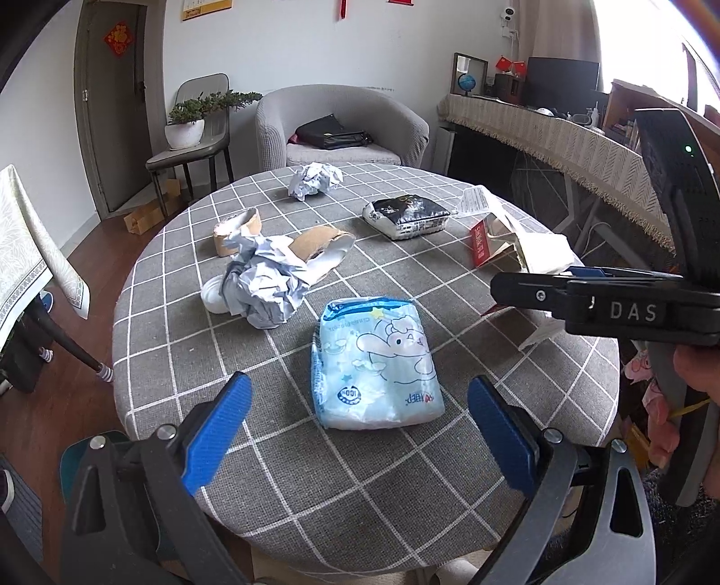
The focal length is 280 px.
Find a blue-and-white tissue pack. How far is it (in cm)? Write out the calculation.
Location: (373, 376)
Edges: (311, 368), (431, 357)
Size in the image = sqrt((431 - 311)^2 + (368 - 357)^2) = 121 px
True size: about 5.9 cm
Depth = focal length * true size / size in the image = 280 * 5.9 / 121 = 13.7 cm
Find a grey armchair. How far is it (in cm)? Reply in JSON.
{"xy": [401, 135], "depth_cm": 103.8}
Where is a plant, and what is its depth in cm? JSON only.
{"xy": [191, 110], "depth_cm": 87.1}
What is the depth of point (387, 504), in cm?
9.4
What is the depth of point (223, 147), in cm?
112.7
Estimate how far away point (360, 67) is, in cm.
116.4
